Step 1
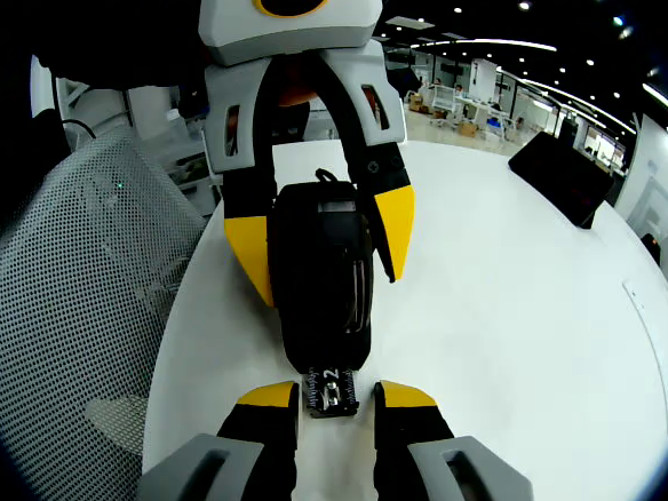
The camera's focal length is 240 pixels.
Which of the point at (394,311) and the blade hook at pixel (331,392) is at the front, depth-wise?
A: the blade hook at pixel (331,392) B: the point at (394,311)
A
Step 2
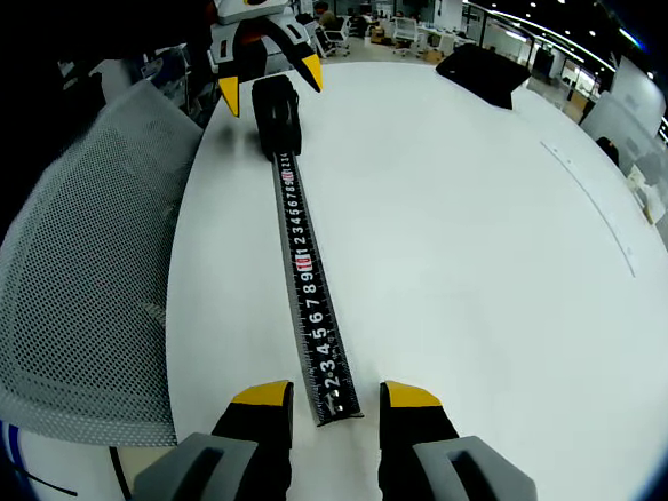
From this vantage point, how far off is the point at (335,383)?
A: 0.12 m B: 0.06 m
A
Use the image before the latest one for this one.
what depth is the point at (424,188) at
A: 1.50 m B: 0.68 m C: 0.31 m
C
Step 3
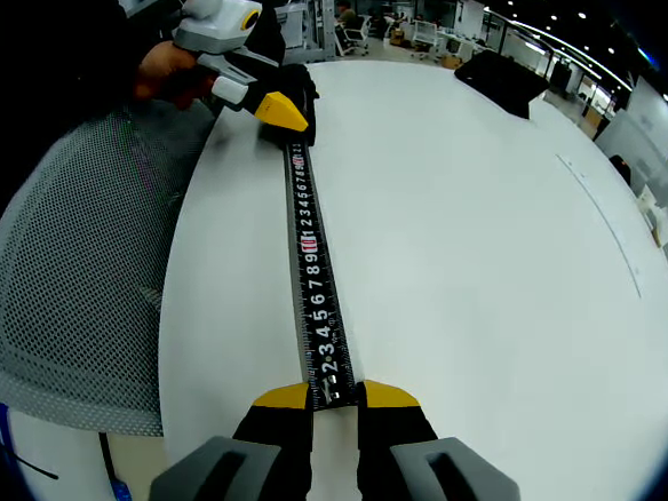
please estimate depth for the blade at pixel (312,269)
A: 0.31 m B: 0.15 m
B
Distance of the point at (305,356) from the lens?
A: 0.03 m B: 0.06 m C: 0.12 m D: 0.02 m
C
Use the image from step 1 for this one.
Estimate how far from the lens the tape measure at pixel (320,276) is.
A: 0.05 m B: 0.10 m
B
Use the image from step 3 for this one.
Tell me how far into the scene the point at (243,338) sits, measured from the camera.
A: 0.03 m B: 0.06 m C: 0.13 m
C
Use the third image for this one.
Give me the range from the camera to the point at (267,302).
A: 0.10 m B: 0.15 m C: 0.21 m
B
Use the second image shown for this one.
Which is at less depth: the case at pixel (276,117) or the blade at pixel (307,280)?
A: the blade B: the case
A
